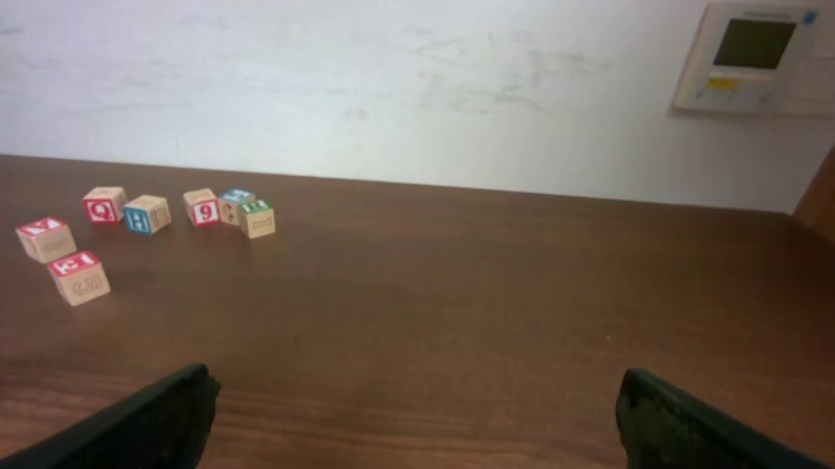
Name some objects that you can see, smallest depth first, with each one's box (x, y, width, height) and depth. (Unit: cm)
- wooden alphabet block: [48, 251, 63, 55], 35.1 cm
- wooden alphabet block: [16, 218, 61, 45], 39.6 cm
- wooden alphabet block: [124, 195, 47, 39], 44.9 cm
- wooden alphabet block: [240, 201, 35, 37], 46.3 cm
- wooden alphabet block: [84, 188, 44, 36], 46.5 cm
- wooden alphabet block: [184, 189, 35, 39], 47.6 cm
- wooden alphabet block: [219, 189, 37, 36], 47.7 cm
- white wall thermostat: [675, 3, 143, 109], 52.2 cm

